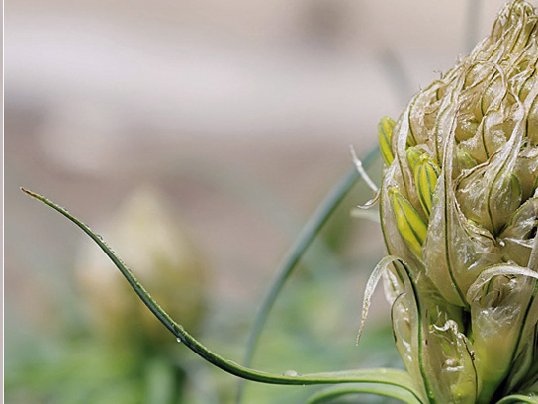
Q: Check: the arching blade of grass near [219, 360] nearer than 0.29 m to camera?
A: yes
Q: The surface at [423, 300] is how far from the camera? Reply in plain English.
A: Depth: 0.220 m.
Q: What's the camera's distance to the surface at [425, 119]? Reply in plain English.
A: The surface at [425, 119] sits about 0.215 m away.
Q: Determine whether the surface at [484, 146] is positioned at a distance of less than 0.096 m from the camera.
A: no
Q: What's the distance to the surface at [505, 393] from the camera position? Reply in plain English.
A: Maybe 0.221 m.
